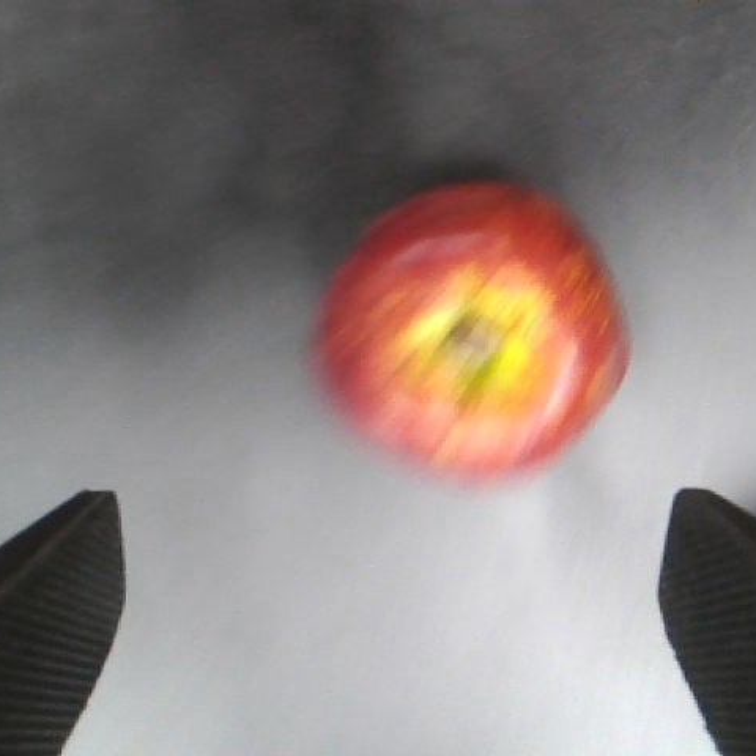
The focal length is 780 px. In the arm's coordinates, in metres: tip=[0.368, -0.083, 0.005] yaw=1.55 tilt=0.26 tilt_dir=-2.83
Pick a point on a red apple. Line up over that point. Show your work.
Red apple: pixel (474, 350)
Spot straight below the gripper: (409, 473)
Error right in the picture ≈ 0.012 m
Error up in the picture ≈ 0.026 m
Picture right, in the arm's axes = (cos(yaw), sin(yaw)) = (cos(1.55), sin(1.55)) = (0.021, 1.000)
Picture up, in the arm's axes = (-sin(yaw), cos(yaw)) = (-1.000, 0.021)
Move = error right × picture right + error up × picture up = 0.012 × (0.021, 1.000) + 0.026 × (-1.000, 0.021) = (-0.026, 0.013) m
Target = tip + move = (0.368, -0.083) + (-0.026, 0.013) = (0.342, -0.070) m
Distance to move = √((-0.026)² + 0.013²) = 0.029 m
Already lined up (within 0.02 m)? 0.029 ≥ 0.02, so no
